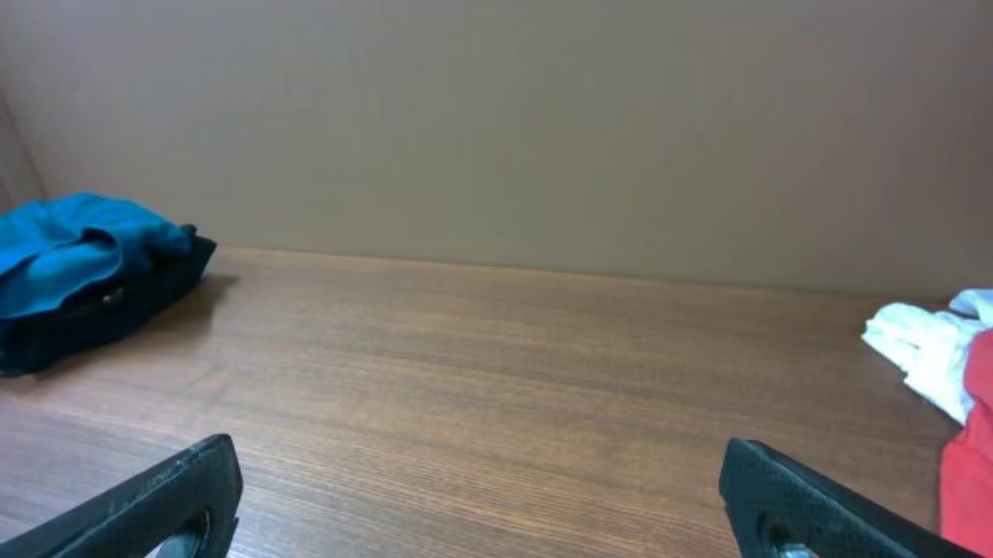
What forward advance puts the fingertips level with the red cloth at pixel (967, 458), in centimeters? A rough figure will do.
About 18 centimeters

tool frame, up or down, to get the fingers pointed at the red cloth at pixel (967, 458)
Down

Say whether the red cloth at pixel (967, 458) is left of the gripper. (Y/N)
N

